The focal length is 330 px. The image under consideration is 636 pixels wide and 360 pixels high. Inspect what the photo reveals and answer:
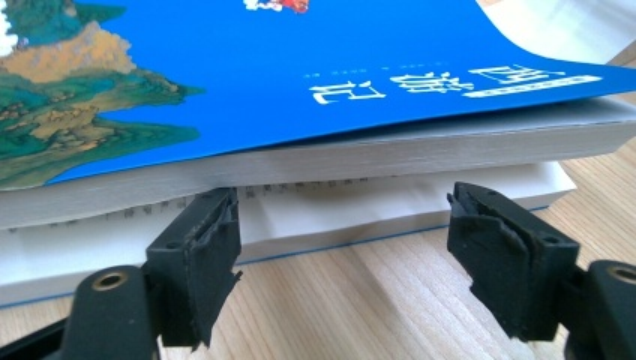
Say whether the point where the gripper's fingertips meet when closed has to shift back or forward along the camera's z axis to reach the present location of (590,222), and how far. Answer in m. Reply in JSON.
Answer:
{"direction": "forward", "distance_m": 0.037}

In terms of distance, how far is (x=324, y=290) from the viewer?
0.13 meters

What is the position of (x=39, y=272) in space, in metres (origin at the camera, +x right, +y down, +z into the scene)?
(-0.080, 0.027, 0.093)

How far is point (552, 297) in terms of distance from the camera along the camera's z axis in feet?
0.21

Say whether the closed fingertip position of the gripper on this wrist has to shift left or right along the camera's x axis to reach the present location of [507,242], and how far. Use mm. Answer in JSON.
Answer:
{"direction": "right", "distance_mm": 33}

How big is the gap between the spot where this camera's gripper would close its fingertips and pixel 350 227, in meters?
0.02

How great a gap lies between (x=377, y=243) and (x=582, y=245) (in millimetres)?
93

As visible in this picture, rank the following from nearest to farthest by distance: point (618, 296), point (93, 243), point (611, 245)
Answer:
point (618, 296)
point (93, 243)
point (611, 245)

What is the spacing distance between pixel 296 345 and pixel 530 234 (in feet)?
0.29

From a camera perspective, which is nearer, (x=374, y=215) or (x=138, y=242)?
(x=138, y=242)

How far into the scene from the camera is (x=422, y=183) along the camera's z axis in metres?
0.12

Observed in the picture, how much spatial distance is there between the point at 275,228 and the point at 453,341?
0.08 meters

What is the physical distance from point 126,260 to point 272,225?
4.5cm

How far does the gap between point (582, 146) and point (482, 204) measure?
6.2 centimetres

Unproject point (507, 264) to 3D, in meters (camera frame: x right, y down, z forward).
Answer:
(0.041, 0.018, 0.070)

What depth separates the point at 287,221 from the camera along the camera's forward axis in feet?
0.39

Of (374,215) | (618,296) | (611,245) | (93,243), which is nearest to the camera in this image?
(618,296)

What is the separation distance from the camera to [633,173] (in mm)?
164

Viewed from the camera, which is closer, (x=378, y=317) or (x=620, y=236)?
(x=378, y=317)

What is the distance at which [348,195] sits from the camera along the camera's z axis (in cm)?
12.1

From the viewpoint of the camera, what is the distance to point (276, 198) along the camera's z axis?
11.7 centimetres

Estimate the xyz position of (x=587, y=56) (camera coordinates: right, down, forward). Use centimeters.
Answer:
(17.3, -7.9, 20.7)

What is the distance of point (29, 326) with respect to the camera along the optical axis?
0.10 meters

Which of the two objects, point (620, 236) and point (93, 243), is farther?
point (620, 236)

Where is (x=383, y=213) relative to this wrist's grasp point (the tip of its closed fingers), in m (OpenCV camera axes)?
(0.016, 0.006, 0.010)

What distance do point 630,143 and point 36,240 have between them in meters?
0.27

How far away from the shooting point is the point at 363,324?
0.12 metres
